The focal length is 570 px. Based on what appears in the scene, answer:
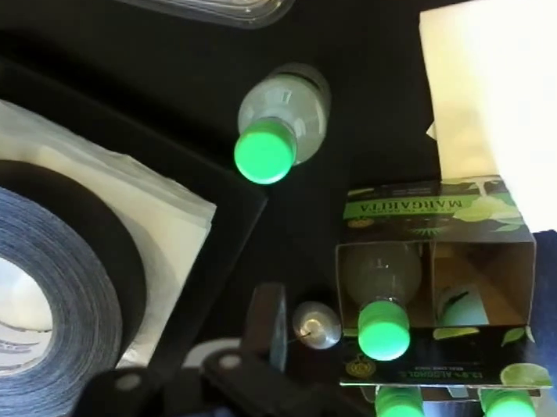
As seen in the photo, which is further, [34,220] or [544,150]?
[544,150]

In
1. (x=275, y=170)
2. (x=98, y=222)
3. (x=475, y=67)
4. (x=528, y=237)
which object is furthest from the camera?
(x=475, y=67)

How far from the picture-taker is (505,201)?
1.161ft

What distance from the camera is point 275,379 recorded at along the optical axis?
0.353ft

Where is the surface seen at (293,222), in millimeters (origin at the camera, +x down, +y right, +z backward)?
(11, 12, -440)

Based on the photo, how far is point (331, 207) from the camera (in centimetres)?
43.2

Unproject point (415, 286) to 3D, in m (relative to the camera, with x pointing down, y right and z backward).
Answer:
(0.046, 0.080, -0.327)

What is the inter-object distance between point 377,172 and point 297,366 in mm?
183

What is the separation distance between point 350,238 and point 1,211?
7.37 inches

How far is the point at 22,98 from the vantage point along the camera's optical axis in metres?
0.393

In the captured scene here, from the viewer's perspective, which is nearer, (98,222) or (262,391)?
(262,391)

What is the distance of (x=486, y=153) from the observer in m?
0.398

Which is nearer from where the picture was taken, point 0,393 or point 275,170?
point 275,170

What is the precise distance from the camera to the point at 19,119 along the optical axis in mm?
377

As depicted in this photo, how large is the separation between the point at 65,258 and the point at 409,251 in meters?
0.189

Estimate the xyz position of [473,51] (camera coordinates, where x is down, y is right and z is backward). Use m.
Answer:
(-0.105, 0.131, -0.378)

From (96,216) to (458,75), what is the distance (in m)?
0.250

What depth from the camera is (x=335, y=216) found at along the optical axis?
43.4 centimetres

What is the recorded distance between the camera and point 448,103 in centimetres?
39.1

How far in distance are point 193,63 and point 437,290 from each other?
0.743ft

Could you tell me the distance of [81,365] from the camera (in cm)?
34.5

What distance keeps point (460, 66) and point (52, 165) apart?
0.267 metres

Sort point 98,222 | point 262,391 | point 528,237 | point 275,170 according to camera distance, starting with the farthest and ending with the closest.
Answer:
point 98,222
point 528,237
point 275,170
point 262,391
